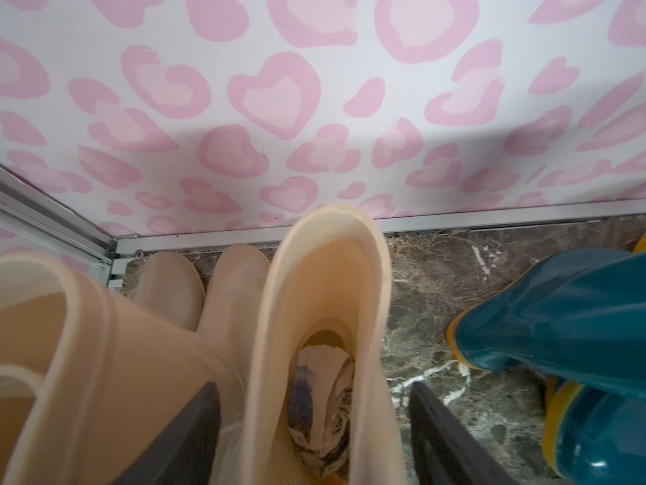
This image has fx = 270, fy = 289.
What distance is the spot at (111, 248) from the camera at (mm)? 393
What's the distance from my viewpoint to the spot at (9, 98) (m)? 0.197
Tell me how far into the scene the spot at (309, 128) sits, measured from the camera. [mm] 252
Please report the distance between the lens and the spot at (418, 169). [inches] 12.5
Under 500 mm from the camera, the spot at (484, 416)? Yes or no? yes
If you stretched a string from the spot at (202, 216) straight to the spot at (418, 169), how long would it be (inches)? 11.1
